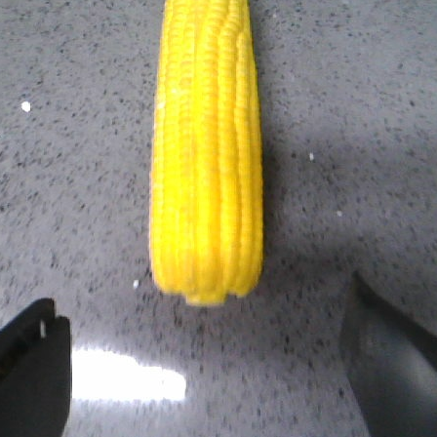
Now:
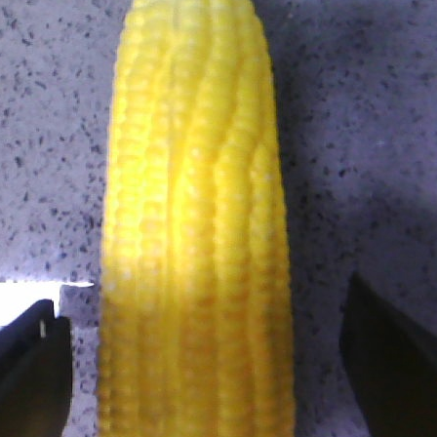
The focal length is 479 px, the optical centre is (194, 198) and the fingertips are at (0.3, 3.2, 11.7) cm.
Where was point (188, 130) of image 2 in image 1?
[205, 19]
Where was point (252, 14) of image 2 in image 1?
out of view
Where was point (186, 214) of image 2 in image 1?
[203, 57]
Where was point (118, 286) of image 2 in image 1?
[167, 100]
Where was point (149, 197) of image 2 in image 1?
[185, 51]
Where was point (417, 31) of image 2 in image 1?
[331, 3]
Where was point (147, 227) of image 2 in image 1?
[184, 65]
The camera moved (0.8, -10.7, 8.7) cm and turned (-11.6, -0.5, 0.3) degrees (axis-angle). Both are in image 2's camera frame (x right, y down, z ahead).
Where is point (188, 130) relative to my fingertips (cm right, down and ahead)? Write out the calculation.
Match in image 1: (205, 19)
Lens distortion: small
Without the rotation = (205, 19) rotated by (11.6, 0.5, -0.3) degrees = (209, -103)
Disparity in y = -103 − 130 = -233 px
Pixels from centre = -103 − 198 = -301 px
Depth = (focal length × move down − pixels from centre × move ahead) ÷ disparity = (479 × (-10.7) − (-301) × 8.7) ÷ (-233) = (-5125.3 − (-2618.7)) ÷ (-233) = -2506.6 ÷ (-233) = 10.8 cm
Right of the camera = (x − centre x) × depth ÷ focal length = (188 − 194) × 10.8 ÷ 479 = -0.1 cm
Down from the camera = (y − centre y) × depth ÷ focal length = (130 − 198) × 10.8 ÷ 479 = -1.5 cm
From the fingertips = (right, down, depth) − fingertips = (-0.1, -1.5, 10.8) − (0.3, 3.2, 11.7) = (-0.4, -4.7, -0.9) cm
Would the fingertips close on that exact spot? no
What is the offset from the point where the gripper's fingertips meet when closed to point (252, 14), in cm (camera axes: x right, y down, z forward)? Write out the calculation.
Match in image 1: out of view, so can't triangulate
Depth by eye ≈ 11.9 cm
Right of the camera = (x − centre x) × depth ÷ focal length = (252 − 194) × 11.9 ÷ 479 = 1.4 cm
Down from the camera = (y − centre y) × depth ÷ focal length = (14 − 198) × 11.9 ÷ 479 = -4.6 cm
From the fingertips = (right, down, depth) − fingertips = (1.4, -4.6, 11.9) − (0.3, 3.2, 11.7) = (1.1, -7.8, 0.2) cm
Would the fingertips close on that exact spot? no
